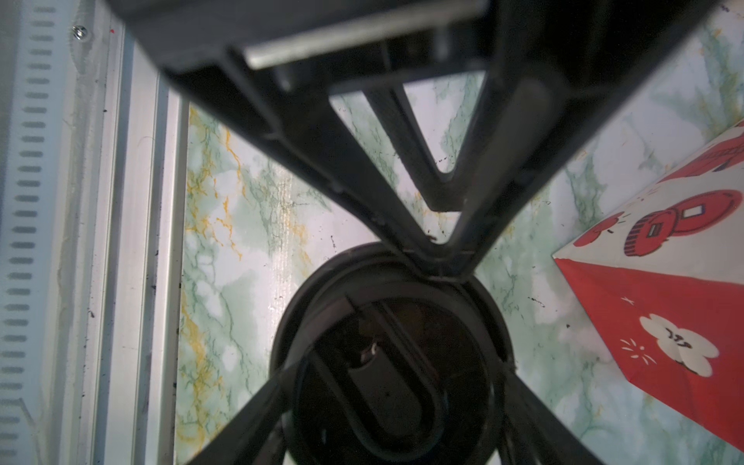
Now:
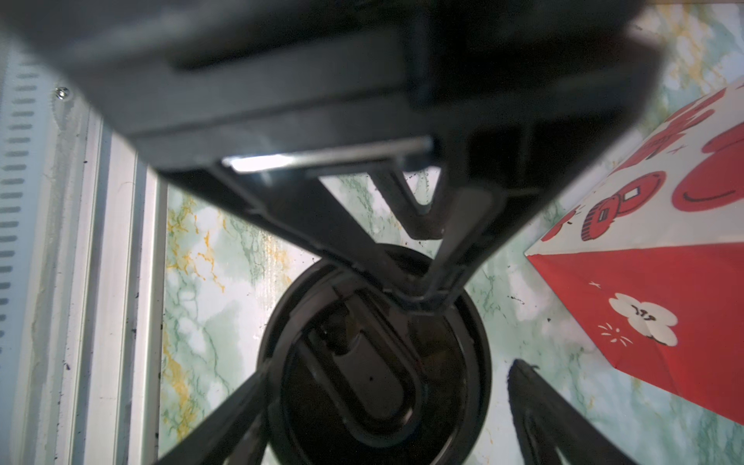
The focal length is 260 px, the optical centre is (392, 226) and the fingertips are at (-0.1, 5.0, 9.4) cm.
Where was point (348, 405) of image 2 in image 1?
[363, 419]
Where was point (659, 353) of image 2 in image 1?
[686, 380]
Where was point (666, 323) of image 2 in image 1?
[703, 354]
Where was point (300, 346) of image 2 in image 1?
[313, 357]
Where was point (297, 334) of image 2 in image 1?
[308, 347]
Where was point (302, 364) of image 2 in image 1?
[316, 374]
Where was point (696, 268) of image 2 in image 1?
out of view
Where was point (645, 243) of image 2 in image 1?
[707, 275]
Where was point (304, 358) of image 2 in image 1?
[318, 369]
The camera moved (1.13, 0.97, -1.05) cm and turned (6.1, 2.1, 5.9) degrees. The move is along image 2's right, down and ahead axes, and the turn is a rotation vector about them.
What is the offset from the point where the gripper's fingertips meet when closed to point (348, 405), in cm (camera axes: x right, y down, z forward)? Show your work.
In image 1: (363, 419)
Lens distortion: small
With the camera's turn undone = (363, 419) rotated by (-6.1, -2.1, -5.9) degrees = (374, 469)
Disparity in y = 469 - 405 = 64 px
Pixels from centre = 469 - 226 = 243 px
Depth = (focal length · move down - pixels from centre · move ahead) / disparity = (260 · 0.97 - 243 · (-1.05)) / 64 = (252.2 - (-255.15)) / 64 = 507.35 / 64 = 7.9 cm
Right of the camera ≈ -1.3 cm
Down from the camera ≈ 5.1 cm
From the fingertips = (right, down, depth) - fingertips = (-1.3, 5.1, 7.9) - (-0.1, 5.0, 9.4) = (-1.2, 0.1, -1.5) cm
Between the fingers? yes
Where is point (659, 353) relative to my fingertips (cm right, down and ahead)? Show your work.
In image 1: (686, 380)
Lens distortion: small
With the camera's turn undone = (686, 380) rotated by (-6.1, -2.1, -5.9) degrees = (699, 380)
Disparity in x = 699 - 659 = 40 px
Pixels from centre = 699 - 392 = 307 px
Depth = (focal length · move right - pixels from centre · move ahead) / disparity = (260 · 1.13 - 307 · (-1.05)) / 40 = (293.8 - (-322.35)) / 40 = 616.15 / 40 = 15.4 cm
Right of the camera ≈ 15.8 cm
Down from the camera ≈ 7.2 cm
From the fingertips = (right, down, depth) - fingertips = (15.8, 7.2, 15.4) - (-0.1, 5.0, 9.4) = (15.9, 2.2, 6.0) cm
Between the fingers? no
